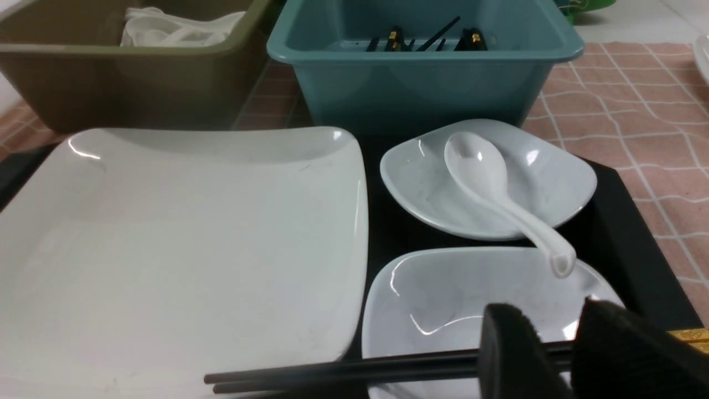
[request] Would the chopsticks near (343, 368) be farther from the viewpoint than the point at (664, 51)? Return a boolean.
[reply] false
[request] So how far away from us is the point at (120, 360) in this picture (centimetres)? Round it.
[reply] 27 cm
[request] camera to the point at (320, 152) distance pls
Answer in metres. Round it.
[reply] 0.40 m
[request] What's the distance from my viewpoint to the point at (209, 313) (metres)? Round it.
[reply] 0.30 m
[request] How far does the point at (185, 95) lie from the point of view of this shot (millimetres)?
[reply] 412 mm
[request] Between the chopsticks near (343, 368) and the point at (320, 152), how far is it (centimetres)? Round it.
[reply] 21 cm
